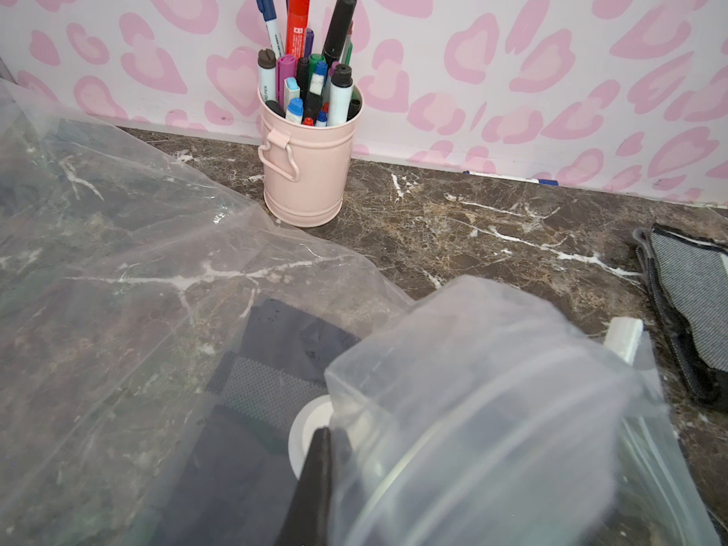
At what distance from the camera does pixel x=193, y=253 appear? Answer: 0.284 metres
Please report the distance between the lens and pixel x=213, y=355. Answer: 0.243 metres
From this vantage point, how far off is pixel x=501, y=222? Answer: 0.405 metres
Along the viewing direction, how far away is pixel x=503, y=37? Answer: 0.348 metres
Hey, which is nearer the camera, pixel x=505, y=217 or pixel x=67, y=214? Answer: pixel x=67, y=214
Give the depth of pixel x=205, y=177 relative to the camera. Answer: 0.337 metres
